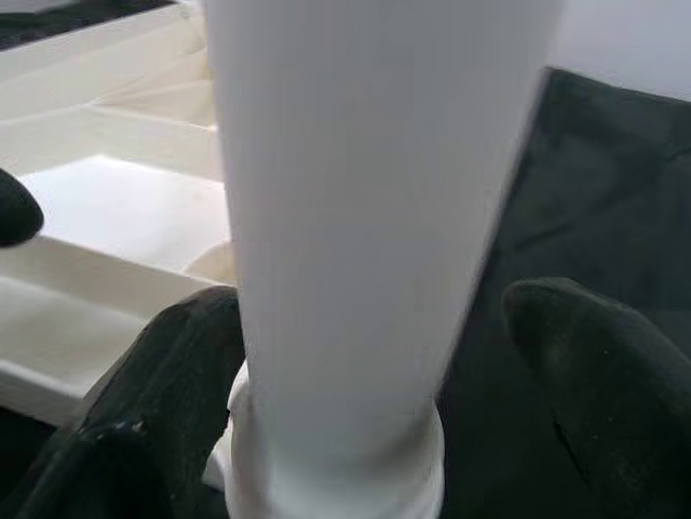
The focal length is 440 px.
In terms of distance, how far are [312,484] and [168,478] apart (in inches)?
1.12

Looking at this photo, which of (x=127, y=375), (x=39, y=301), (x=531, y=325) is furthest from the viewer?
(x=39, y=301)

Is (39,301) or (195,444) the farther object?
(39,301)

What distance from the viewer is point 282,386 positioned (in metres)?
0.069

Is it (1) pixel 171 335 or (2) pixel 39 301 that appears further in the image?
(2) pixel 39 301

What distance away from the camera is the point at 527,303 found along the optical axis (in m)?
0.089

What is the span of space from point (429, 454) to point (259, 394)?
3.5cm

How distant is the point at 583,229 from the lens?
0.257 m

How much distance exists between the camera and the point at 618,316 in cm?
7.2

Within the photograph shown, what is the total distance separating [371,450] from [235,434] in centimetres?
3.2

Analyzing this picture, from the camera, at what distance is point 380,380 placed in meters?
0.063

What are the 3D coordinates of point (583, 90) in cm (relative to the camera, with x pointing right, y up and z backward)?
(19.6, 13.3, -35.6)

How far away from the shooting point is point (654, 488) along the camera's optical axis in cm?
5.9

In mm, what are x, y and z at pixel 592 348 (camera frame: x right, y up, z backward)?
(41, -16, -73)

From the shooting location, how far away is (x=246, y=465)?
8.5 cm

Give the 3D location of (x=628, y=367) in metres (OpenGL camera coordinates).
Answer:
(0.042, -0.017, -0.065)

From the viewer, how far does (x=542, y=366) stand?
8.4 cm

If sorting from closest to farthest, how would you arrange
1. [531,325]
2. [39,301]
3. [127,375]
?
[127,375] < [531,325] < [39,301]

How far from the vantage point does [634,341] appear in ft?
0.222

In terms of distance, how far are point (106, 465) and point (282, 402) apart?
26 mm

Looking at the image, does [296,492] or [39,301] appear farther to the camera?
[39,301]

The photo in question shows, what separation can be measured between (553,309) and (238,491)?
71mm
